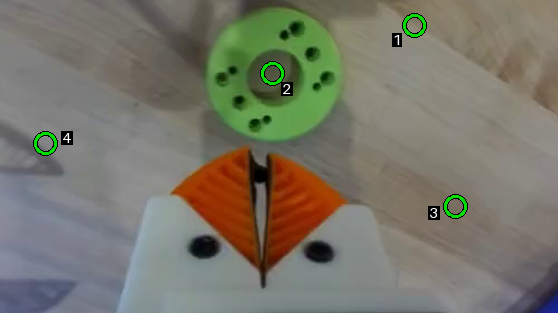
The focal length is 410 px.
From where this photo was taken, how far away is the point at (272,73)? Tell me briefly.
Roughly 28.2 cm.
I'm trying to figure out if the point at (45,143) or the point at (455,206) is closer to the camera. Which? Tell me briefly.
Looks like the point at (45,143).
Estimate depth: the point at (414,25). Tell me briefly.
Looks like 28.6 cm.
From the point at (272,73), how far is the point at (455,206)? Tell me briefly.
approx 19.2 cm
